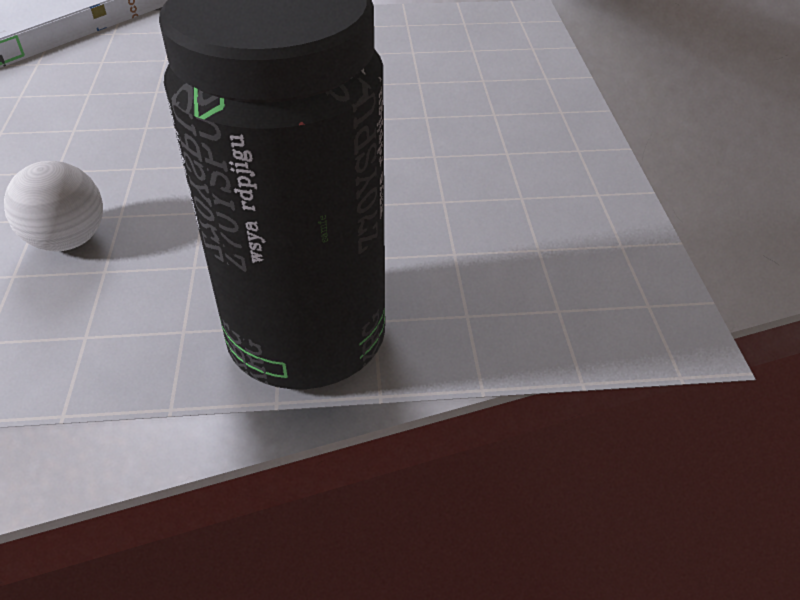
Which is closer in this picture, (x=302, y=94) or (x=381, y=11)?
(x=302, y=94)

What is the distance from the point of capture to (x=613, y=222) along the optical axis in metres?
0.35

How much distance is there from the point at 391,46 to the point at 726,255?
0.837ft

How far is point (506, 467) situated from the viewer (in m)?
1.05

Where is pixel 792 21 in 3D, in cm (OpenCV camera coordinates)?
(27.3, -19.4, 51.3)

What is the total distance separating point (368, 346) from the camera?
27.7cm

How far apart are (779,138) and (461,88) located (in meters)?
0.18

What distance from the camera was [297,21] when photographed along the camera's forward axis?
0.640 ft

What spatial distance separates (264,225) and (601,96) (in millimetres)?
289

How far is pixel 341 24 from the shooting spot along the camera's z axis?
194 mm

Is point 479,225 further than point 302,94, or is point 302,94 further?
point 479,225

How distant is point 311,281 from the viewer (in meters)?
0.24

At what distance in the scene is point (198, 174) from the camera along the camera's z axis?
216mm

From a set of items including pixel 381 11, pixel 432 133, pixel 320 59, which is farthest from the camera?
pixel 381 11

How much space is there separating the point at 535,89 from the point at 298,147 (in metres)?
0.28

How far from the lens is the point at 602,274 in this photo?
329mm

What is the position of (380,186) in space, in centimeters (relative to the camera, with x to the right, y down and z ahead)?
(-0.6, -3.7, 23.8)
